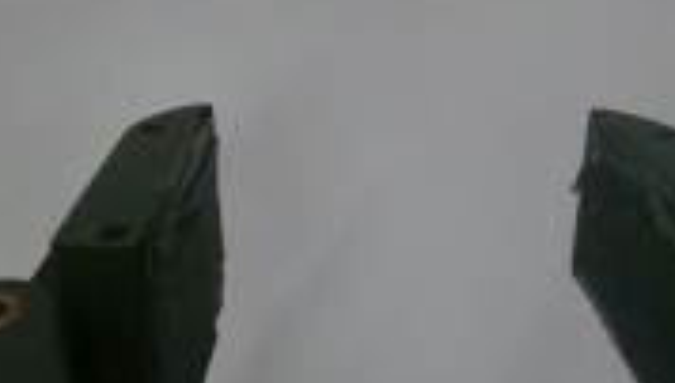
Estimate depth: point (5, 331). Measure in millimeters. It's roughly 74 mm from the lens.
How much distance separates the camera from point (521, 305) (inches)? Maybe 6.9 in.
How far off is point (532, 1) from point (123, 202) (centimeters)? It comes to 14.9 cm.
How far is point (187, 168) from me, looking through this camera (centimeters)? Maybe 9.8 cm.
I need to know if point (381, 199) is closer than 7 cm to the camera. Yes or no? no
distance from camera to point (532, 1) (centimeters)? Point (532, 1) sits about 20.7 cm away.
